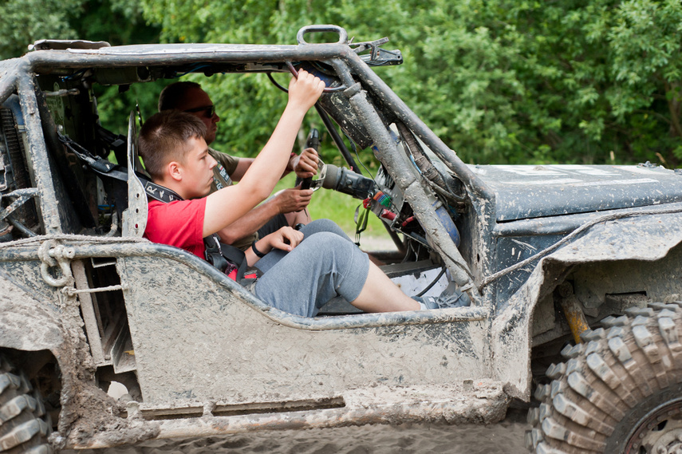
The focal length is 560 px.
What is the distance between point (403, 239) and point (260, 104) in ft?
19.9

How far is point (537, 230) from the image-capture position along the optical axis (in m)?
2.08

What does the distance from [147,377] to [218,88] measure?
7.37 metres

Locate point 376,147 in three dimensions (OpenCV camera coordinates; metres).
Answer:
(0.14, -0.31, 2.20)

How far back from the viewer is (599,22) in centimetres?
694

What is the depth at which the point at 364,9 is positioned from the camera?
7734 millimetres

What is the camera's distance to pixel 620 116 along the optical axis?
7.28 meters

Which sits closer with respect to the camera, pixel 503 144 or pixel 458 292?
pixel 458 292

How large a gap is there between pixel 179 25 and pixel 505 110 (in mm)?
5773

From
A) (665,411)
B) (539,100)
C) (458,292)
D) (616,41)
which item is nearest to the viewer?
(665,411)

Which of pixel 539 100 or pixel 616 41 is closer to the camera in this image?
pixel 616 41

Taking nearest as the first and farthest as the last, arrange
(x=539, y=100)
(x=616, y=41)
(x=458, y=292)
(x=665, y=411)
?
(x=665, y=411) → (x=458, y=292) → (x=616, y=41) → (x=539, y=100)

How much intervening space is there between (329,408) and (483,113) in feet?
19.6

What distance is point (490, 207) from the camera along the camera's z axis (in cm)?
208

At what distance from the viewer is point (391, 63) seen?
7.91 ft

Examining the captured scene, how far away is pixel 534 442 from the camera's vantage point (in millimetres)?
1993

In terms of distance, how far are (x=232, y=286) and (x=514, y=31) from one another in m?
6.86

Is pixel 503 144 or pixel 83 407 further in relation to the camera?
pixel 503 144

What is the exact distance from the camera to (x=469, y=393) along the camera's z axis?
6.85 feet

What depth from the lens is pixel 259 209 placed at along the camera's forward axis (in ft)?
9.04

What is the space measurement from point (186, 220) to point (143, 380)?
1.99ft

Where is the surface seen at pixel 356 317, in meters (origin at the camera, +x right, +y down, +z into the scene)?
(0.06, 0.33, 2.06)

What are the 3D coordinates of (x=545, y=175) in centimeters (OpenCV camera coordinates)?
(96, -24, 264)
